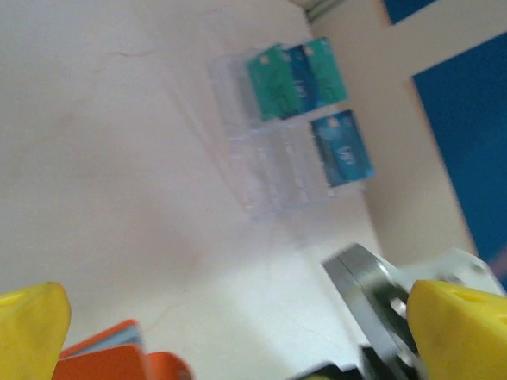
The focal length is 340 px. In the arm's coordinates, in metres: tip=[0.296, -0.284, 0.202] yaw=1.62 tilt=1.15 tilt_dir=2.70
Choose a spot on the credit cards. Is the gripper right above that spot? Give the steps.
Credit cards: at (289, 80)
Spot straight below the gripper: (24, 328)
Gap right in the image ≈ 0.194 m
Gap up in the image ≈ 0.273 m
Image right, in the arm's axes = (cos(yaw), sin(yaw)) = (cos(1.62), sin(1.62)) = (-0.049, 0.999)
Image up, in the arm's axes = (-sin(yaw), cos(yaw)) = (-0.999, -0.049)
Move = gap right × image right + gap up × image up = 0.194 × (-0.049, 0.999) + 0.273 × (-0.999, -0.049) = (-0.282, 0.180) m
Target = tip + move = (0.296, -0.284) + (-0.282, 0.180) = (0.014, -0.104) m
Length of the move = √((-0.282)² + 0.180²) = 0.335 m
Lined up (within 0.02 m)? 0.335 ≥ 0.02, so no
